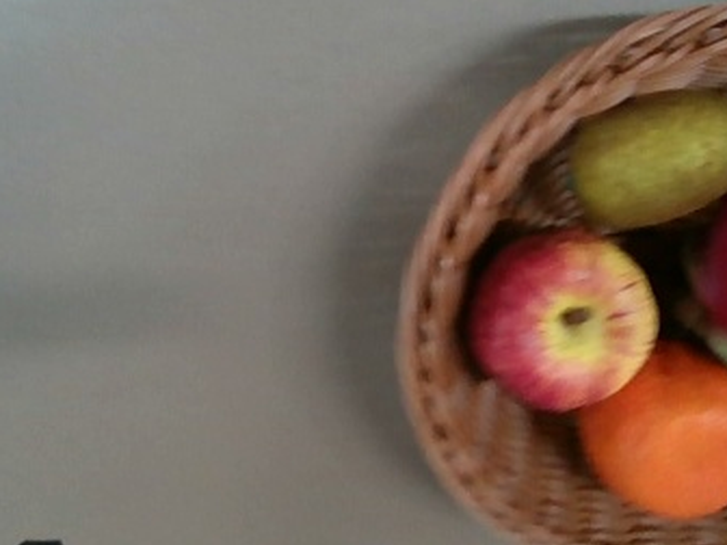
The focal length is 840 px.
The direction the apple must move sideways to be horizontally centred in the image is left.
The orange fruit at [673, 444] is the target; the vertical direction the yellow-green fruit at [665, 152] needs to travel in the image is down.
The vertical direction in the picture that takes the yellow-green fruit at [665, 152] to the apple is down.
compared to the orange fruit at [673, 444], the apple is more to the left in this shot.
